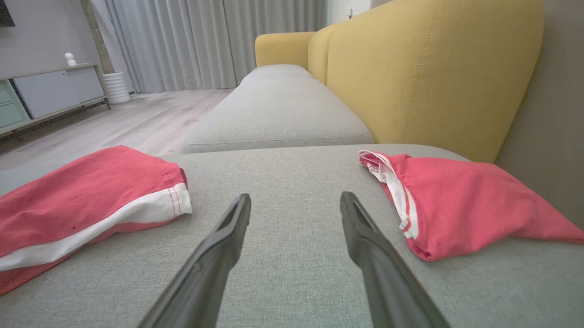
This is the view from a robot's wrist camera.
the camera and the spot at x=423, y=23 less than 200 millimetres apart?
no
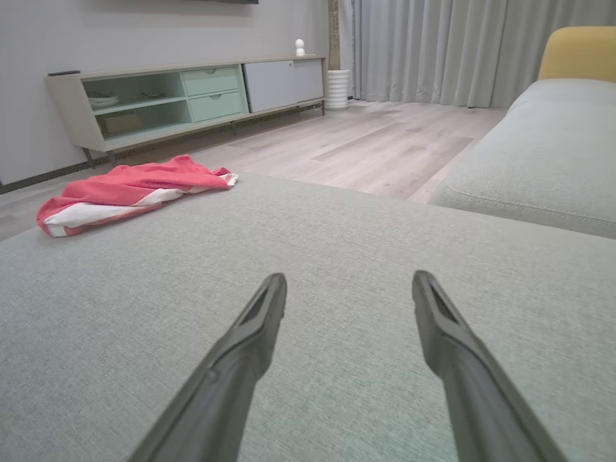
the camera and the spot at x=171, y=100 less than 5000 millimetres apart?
yes
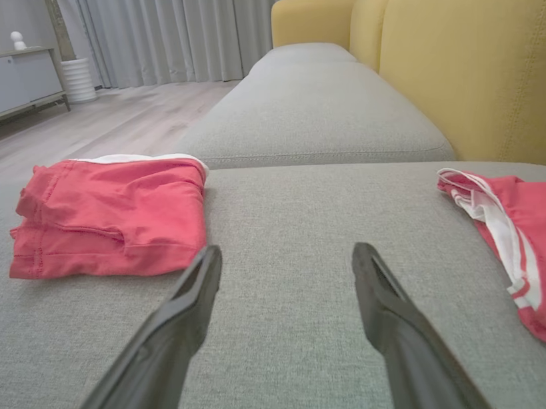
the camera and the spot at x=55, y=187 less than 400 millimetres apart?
yes
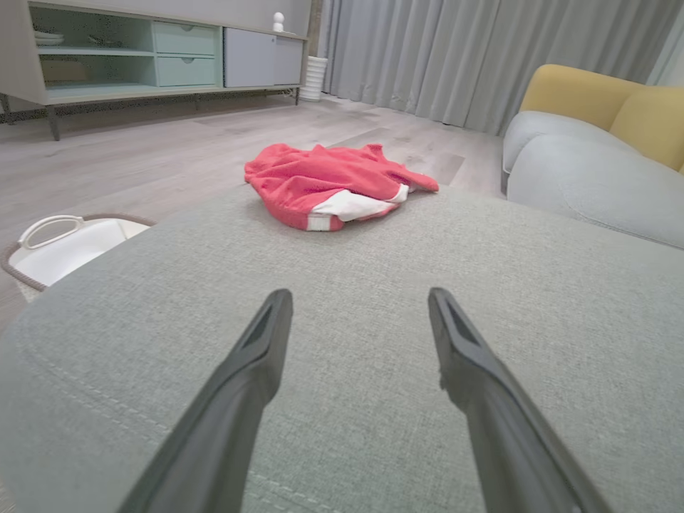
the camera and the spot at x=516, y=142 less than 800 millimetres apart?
no
